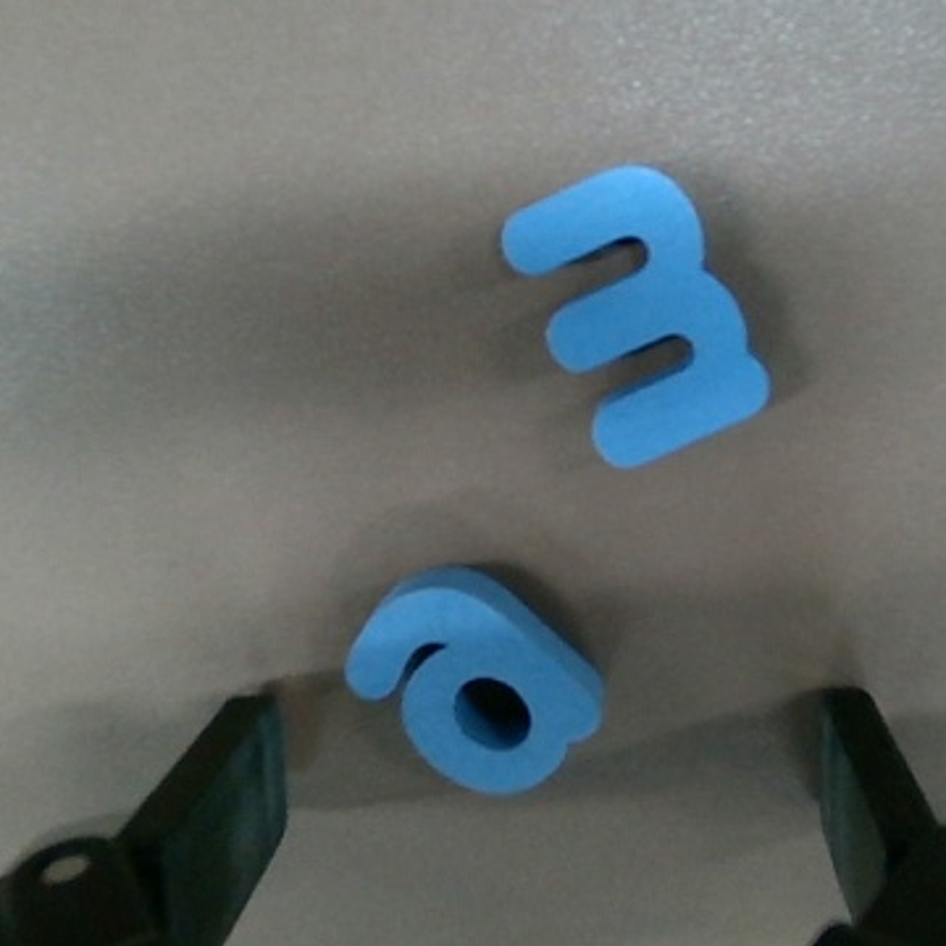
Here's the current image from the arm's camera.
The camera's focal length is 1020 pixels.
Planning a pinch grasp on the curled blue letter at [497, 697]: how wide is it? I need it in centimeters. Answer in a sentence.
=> For the curled blue letter at [497, 697], the width is 3.3 centimeters.
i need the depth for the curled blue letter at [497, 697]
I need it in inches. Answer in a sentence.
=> Measured from the camera, the curled blue letter at [497, 697] is 5.6 inches away.
